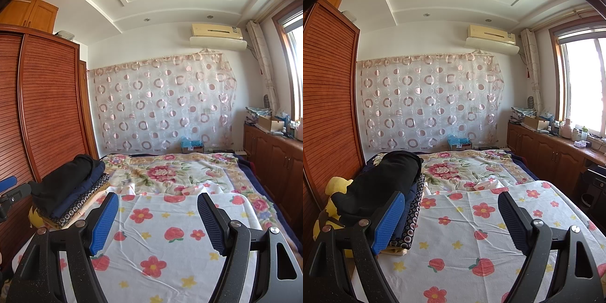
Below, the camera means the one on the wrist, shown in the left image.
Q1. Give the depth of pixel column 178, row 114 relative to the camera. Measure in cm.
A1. 206.7 centimeters

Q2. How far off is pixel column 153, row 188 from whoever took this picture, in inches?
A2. 38.0 inches

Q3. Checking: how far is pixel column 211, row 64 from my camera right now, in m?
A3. 1.719 meters

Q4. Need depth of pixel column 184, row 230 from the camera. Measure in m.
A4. 0.305 meters

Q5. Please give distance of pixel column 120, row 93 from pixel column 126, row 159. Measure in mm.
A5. 1179 millimeters

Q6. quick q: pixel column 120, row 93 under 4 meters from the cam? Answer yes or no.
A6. yes

